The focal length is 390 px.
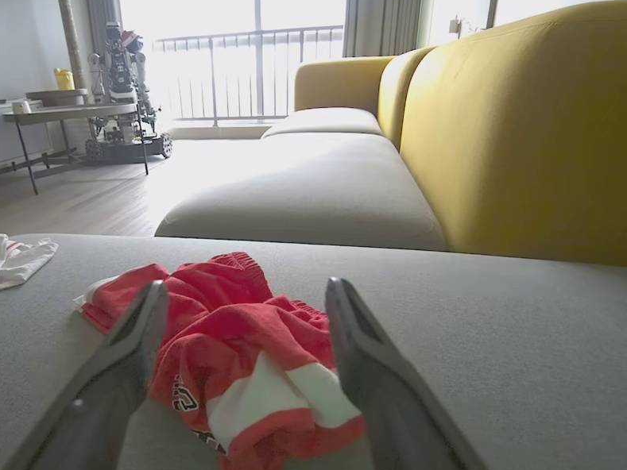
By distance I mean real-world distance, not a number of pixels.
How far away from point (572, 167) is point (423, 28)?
122.70 inches

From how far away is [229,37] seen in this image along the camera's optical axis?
3.912m

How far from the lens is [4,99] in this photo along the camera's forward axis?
2641mm

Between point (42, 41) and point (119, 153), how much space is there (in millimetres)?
1250

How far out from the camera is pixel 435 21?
2.885 m

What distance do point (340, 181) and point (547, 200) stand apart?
417 mm

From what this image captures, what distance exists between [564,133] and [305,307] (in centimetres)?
50.5

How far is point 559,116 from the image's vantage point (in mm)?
613

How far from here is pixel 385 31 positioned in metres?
3.649

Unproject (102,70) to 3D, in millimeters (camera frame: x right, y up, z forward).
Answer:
(-1577, 1255, 2791)

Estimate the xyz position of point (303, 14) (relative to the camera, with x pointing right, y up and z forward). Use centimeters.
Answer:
(-10.2, 205.4, 381.0)

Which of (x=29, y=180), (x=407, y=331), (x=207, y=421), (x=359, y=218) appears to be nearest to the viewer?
(x=207, y=421)

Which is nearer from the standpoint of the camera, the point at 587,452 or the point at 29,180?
the point at 587,452

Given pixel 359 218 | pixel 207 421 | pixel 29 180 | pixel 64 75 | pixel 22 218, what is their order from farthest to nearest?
pixel 64 75 → pixel 29 180 → pixel 22 218 → pixel 359 218 → pixel 207 421

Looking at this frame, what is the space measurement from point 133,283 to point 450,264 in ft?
1.193

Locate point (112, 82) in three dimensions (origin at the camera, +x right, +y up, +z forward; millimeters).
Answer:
(-1503, 1155, 2797)

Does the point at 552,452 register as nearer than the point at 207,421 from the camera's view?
No

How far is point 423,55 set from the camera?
1.726m

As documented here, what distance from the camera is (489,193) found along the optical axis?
26.75 inches

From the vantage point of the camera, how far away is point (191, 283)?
1.009 ft

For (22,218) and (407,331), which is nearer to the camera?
(407,331)

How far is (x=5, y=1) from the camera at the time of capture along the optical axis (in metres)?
2.642

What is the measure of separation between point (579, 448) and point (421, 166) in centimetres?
92.2
